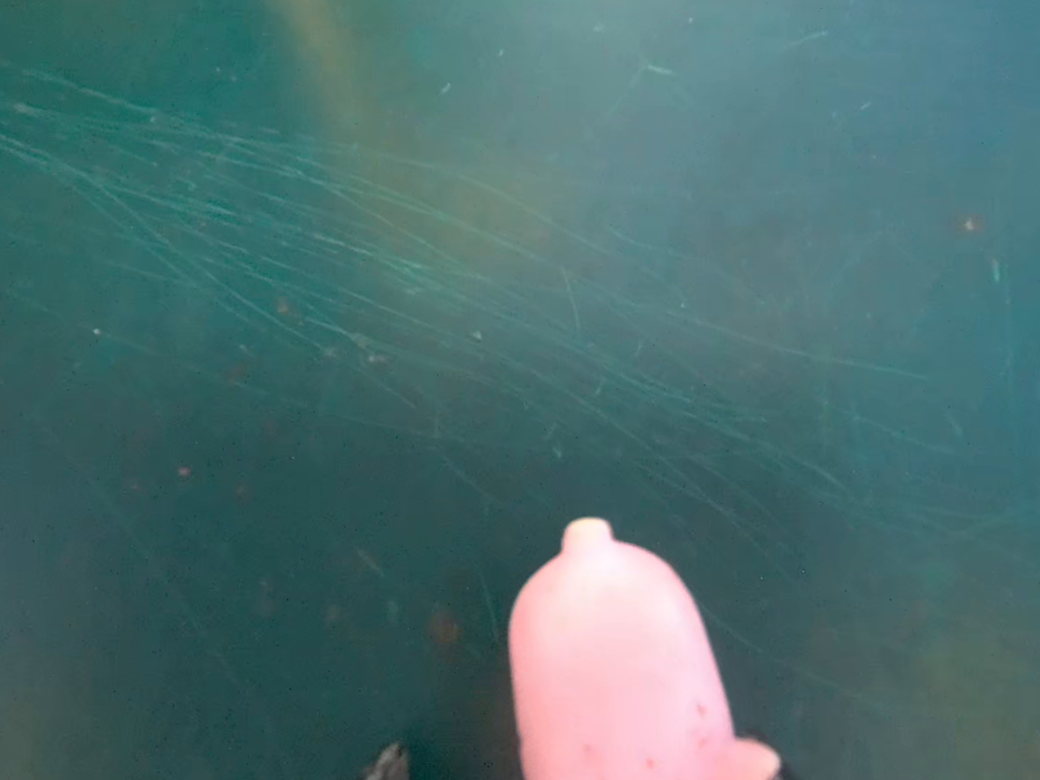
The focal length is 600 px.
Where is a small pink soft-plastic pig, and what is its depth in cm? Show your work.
Pixel: (638, 765)
Edges: (522, 765), (713, 661)
Size in pixels = sqrt((713 - 522)^2 + (765 - 661)^2) = 217 px
Physical size: about 2.8 cm
Depth = focal length * physical size / size in pixels = 600 * 2.8 / 217 = 7.7 cm
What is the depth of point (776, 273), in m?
0.12
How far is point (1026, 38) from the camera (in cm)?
14.5
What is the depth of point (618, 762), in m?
0.07
